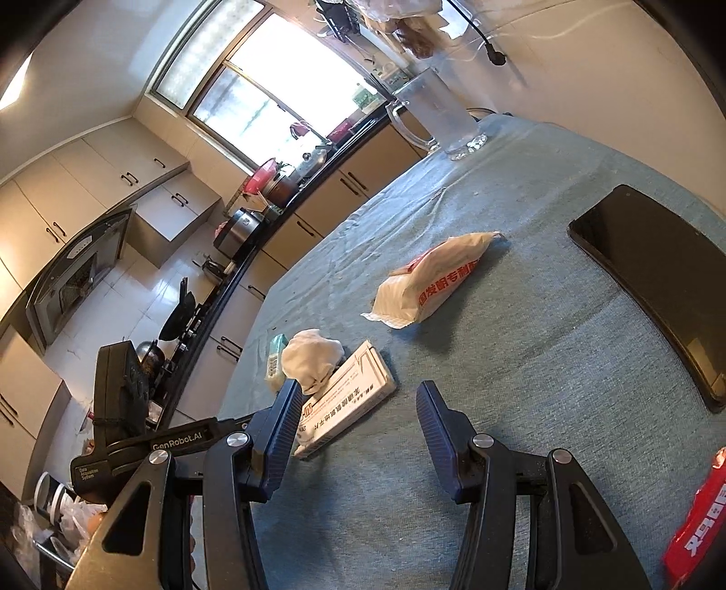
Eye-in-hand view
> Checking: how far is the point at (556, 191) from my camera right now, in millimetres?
around 187mm
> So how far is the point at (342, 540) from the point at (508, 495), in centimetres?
around 14.6cm
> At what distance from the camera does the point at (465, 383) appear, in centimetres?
around 16.3cm
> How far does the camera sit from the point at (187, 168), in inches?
around 70.0in
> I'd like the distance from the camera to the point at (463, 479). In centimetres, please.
around 6.5cm
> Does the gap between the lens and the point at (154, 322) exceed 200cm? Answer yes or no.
no
